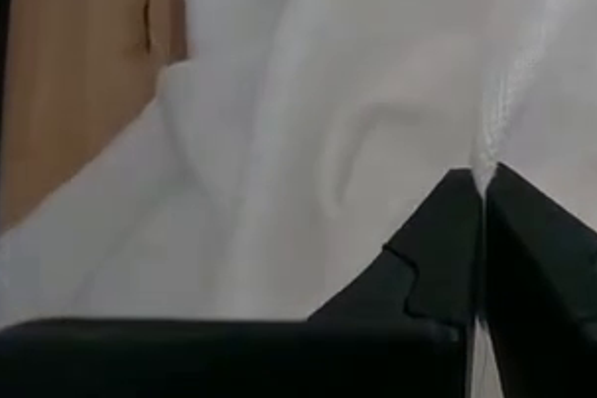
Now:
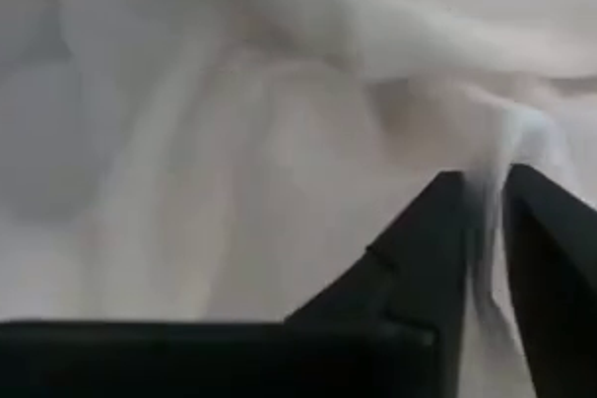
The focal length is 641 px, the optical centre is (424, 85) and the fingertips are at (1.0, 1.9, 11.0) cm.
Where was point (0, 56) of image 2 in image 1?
[147, 196]
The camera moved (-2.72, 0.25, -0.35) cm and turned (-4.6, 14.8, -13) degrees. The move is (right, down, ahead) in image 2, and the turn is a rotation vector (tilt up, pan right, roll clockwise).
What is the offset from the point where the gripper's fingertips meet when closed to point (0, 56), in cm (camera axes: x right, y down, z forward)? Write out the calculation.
Same point in image 1: (147, 196)
Lens distortion: small
Without the rotation = (147, 196) rotated by (4.6, -14.8, 13) degrees = (-92, 62)
Parallax in x = -92 − 0 = -92 px
Pixels from centre = -92 − 424 = -516 px
Depth = (focal length × move right − pixels from centre × move ahead) / parallax = (641 × (-2.72) − (-516) × (-0.35)) / (-92) = (-1743.52 − 180.6) / (-92) = -1924.12 / (-92) = 20.9 cm
Right of the camera ≈ -14.0 cm
Down from the camera ≈ -1.0 cm
From the fingertips = (right, down, depth) − fingertips = (-14.0, -1.0, 20.9) − (1.0, 1.9, 11.0) = (-15.0, -2.9, 9.9) cm
Is that point where the fingertips would close? no
